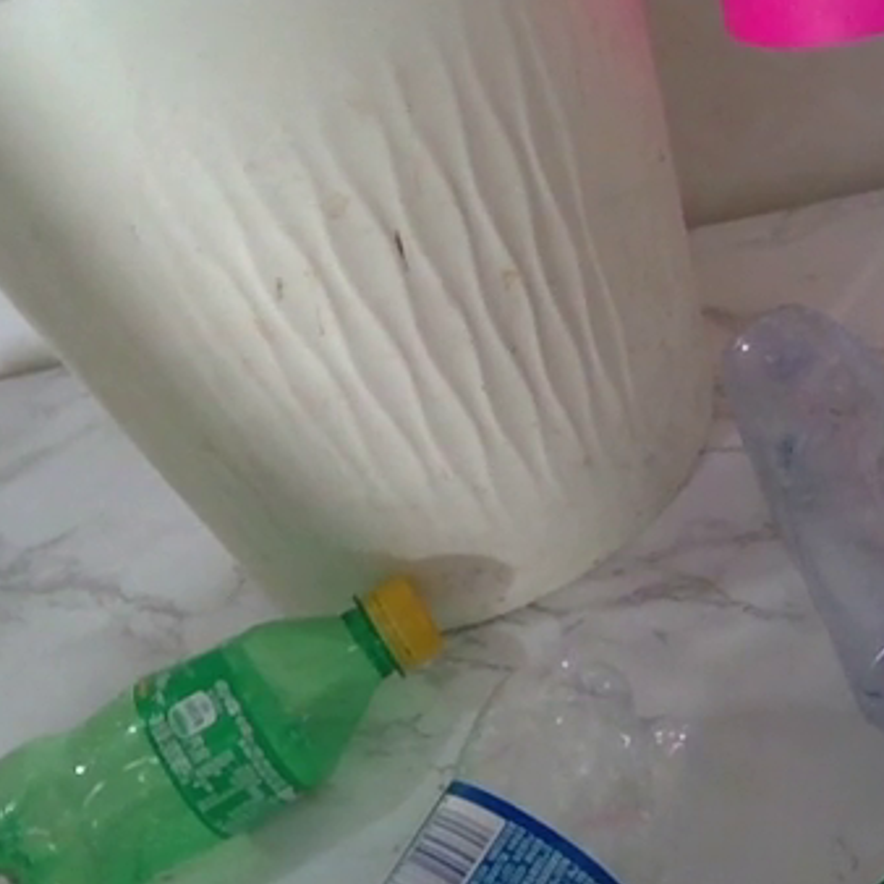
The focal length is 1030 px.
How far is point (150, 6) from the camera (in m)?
0.222
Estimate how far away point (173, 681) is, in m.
0.321
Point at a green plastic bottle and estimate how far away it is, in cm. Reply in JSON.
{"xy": [168, 759], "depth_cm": 31.0}
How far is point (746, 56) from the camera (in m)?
0.472
